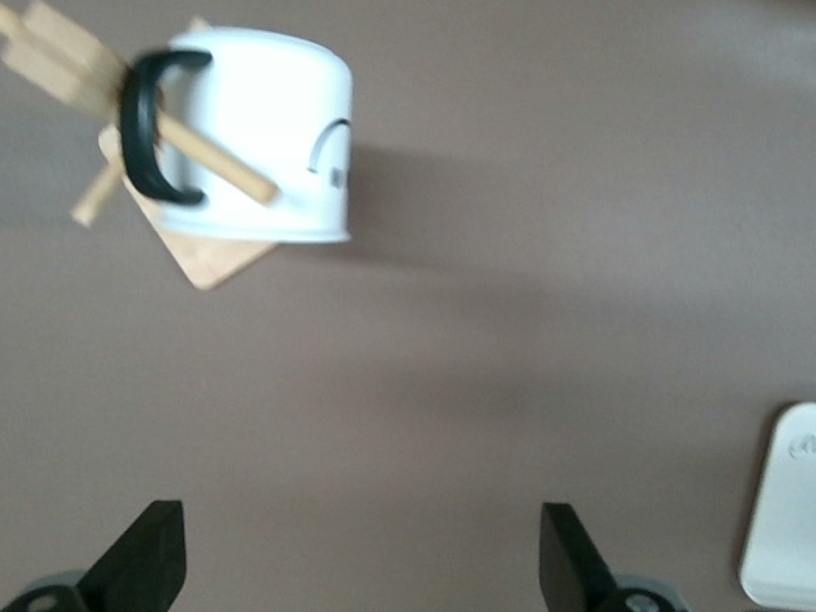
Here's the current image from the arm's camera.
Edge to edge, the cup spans 9 cm.
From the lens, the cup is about 24 cm away.
